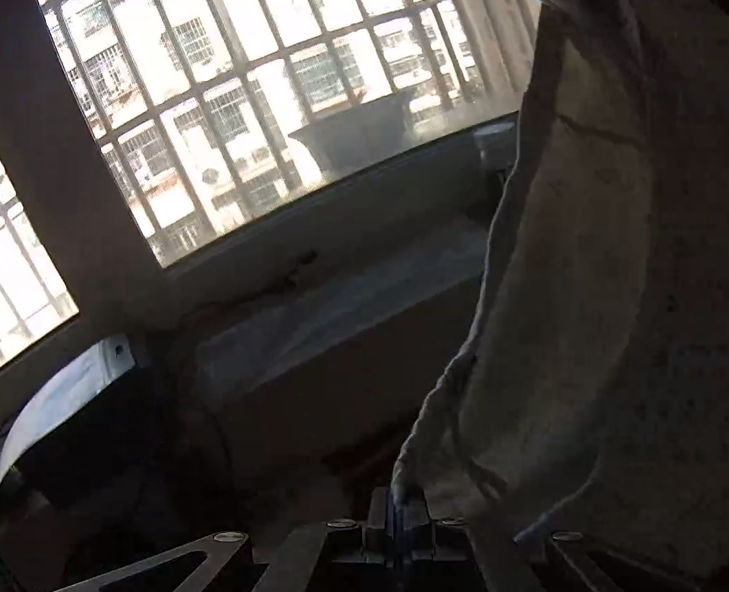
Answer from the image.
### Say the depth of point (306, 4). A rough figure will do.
The depth is 439 mm.

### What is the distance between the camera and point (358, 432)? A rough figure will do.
Point (358, 432) sits about 397 mm away.

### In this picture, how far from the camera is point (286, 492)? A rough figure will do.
Estimated at 381 mm.

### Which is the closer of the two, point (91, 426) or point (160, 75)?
Point (91, 426) is nearer the lens.

